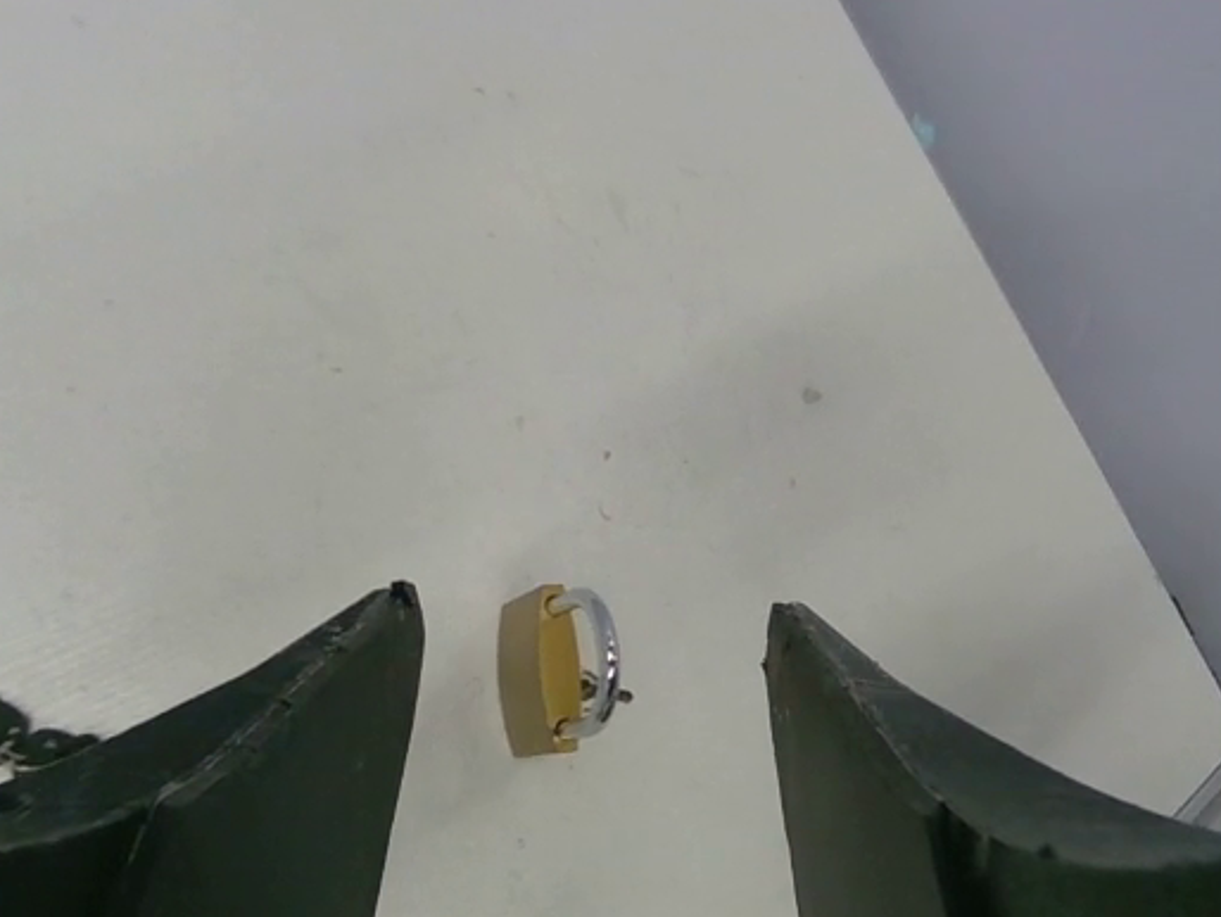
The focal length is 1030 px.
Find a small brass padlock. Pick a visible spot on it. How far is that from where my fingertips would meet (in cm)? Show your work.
Where the fingertips would meet: at (588, 616), depth ≈ 14.9 cm
Small brass padlock: at (564, 699), depth ≈ 41.3 cm
Forward = object depth − fingertip depth = 41.3 − 14.9 = 26.4 cm
Right of the fingertips ≈ -1.9 cm
Down from the fingertips ≈ 6.3 cm
Total distance = √(forward² + right² + down²) = √(26.4² + (-1.9)² + 6.3²) = 27.2 cm
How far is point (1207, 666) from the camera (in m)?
0.645
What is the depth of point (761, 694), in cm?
50.0
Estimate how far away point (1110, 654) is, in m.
0.608
